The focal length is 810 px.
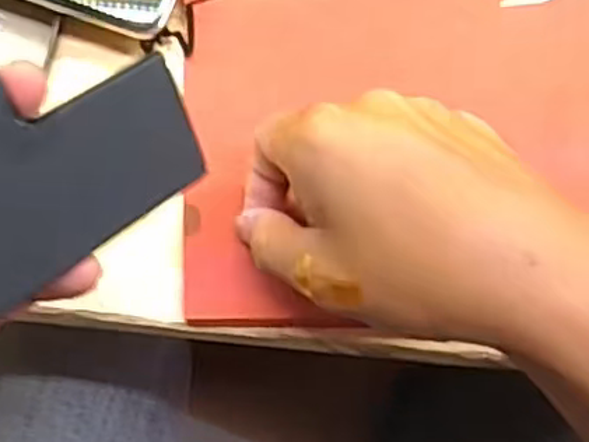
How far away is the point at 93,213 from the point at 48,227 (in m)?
0.014

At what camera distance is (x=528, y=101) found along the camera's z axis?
382mm

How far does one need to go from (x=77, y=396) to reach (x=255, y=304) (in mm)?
134

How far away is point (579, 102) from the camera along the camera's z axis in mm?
382

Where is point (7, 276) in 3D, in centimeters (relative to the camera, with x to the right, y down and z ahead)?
(-7.6, 1.5, 21.2)

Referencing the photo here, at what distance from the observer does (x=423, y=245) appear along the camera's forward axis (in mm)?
247

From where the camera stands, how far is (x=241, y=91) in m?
0.351

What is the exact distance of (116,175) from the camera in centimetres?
23.0

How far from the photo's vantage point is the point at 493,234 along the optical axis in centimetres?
24.3

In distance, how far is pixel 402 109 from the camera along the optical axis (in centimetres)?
27.2

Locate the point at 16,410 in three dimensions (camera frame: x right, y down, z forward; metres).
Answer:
(-0.138, 0.093, 0.401)

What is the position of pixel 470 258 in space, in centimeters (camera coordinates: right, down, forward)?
(5.1, 1.0, 24.4)

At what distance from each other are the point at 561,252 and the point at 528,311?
0.78 inches

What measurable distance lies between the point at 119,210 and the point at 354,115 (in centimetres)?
8.3

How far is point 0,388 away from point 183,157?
22.4 centimetres

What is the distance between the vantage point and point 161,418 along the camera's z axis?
43.3 centimetres

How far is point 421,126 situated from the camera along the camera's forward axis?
269 mm
